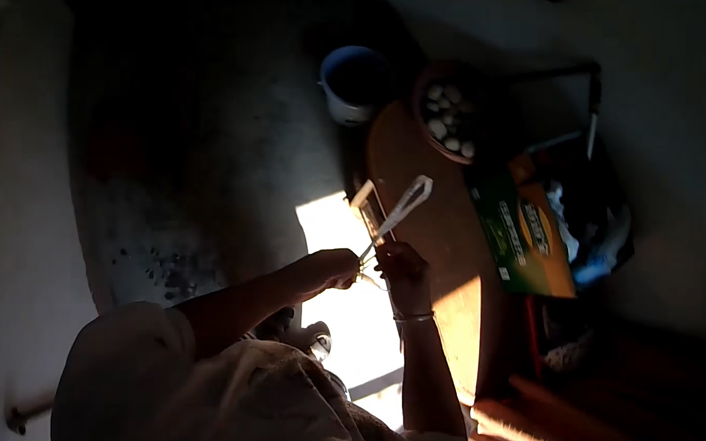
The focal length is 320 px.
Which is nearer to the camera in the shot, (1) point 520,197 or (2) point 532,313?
(1) point 520,197

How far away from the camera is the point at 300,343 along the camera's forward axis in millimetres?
1194

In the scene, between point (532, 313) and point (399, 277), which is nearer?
point (399, 277)

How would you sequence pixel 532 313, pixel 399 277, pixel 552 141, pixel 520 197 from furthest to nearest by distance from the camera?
pixel 532 313, pixel 520 197, pixel 552 141, pixel 399 277

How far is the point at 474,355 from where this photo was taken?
0.864 meters

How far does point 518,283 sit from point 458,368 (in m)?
0.306

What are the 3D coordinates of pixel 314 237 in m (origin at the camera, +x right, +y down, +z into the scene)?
(-0.163, 0.072, 1.359)

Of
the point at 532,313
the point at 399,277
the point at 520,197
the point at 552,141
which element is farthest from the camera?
the point at 532,313

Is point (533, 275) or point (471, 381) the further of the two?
point (471, 381)

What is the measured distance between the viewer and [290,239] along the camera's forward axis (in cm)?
134.3

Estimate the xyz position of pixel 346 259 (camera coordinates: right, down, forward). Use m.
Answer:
(-0.009, 0.056, 0.463)

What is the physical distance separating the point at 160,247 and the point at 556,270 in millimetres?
1440

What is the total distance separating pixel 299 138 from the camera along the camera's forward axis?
138.0 centimetres

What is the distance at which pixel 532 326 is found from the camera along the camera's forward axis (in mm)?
817

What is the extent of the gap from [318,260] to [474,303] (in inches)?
25.42

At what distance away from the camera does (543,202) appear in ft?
2.058

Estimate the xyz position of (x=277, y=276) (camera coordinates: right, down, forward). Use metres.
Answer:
(-0.101, 0.077, 0.418)

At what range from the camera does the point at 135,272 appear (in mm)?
1174

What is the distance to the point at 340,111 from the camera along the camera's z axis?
1273 millimetres

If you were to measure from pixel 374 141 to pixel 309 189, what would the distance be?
0.553 meters

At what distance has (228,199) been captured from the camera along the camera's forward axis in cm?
130.3

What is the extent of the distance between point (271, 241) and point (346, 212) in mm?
342

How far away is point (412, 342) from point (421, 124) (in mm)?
656
